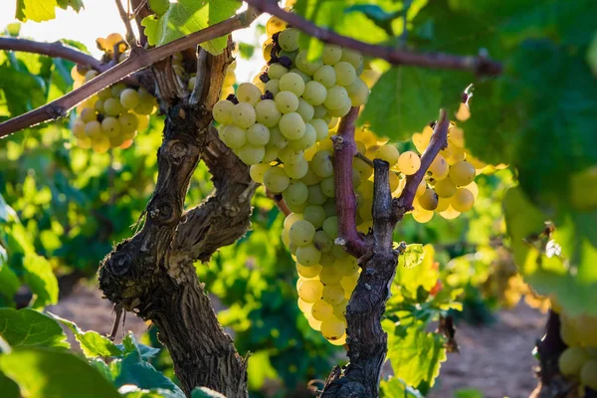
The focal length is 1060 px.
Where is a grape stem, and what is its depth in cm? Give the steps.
Pixel: (347, 186)
Endpoints: (349, 110), (351, 254)
Size in pixels = sqrt((351 - 349)^2 + (254 - 110)^2) = 144 px
Physical size ≈ 8.0 cm
Distance from the camera = focal length * physical size / size in pixels = 1060 * 8.0 / 144 = 58.9 cm
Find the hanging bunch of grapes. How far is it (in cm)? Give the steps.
Pixel: (110, 106)
Endpoints: (105, 151), (115, 34)
Size in pixels = sqrt((115 - 105)^2 + (151 - 34)^2) = 117 px
Physical size ≈ 9.0 cm
Distance from the camera = focal length * physical size / size in pixels = 1060 * 9.0 / 117 = 81.5 cm
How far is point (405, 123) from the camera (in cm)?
52.3
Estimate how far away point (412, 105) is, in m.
0.514
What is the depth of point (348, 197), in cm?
59.3
